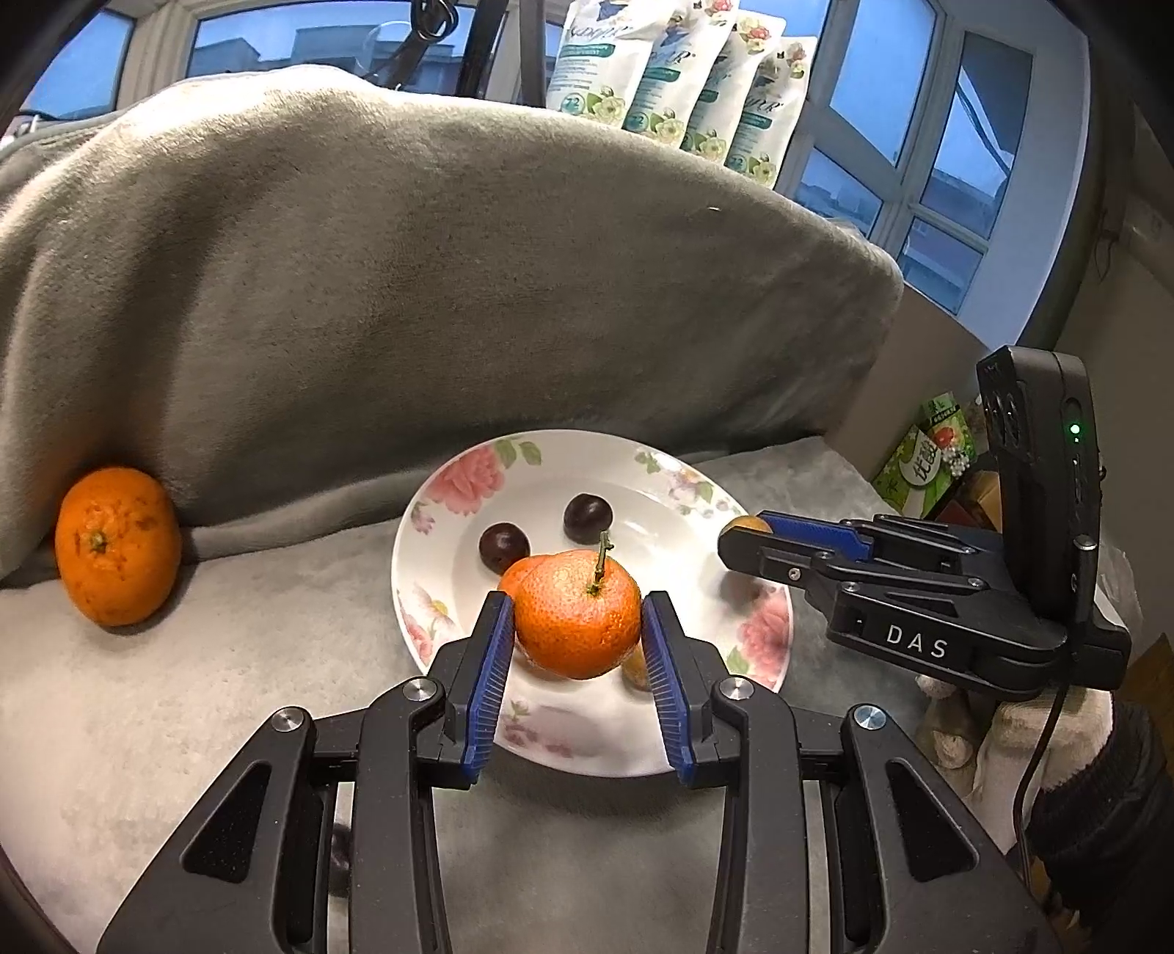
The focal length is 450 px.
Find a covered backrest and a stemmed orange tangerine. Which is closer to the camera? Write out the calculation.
Covered backrest: pixel (439, 293), depth ≈ 15.4 cm
Stemmed orange tangerine: pixel (579, 615), depth ≈ 11.0 cm
Depths: 11.0 < 15.4
Closer: stemmed orange tangerine
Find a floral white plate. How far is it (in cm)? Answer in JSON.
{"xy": [557, 470], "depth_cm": 24.1}
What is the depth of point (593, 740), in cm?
13.9
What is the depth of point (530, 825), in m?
0.13
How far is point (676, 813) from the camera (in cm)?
13.8
